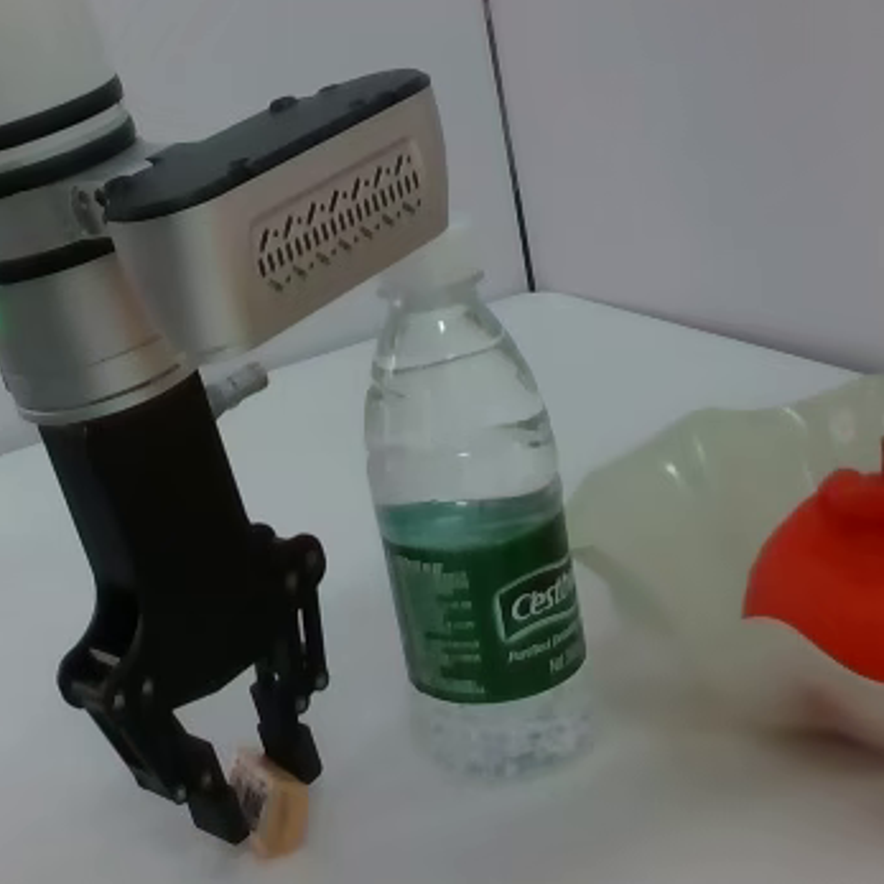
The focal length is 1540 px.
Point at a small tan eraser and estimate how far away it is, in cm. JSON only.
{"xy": [276, 806], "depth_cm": 47.7}
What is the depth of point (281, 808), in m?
0.477
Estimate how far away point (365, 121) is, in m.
0.382
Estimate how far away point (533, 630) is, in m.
0.478
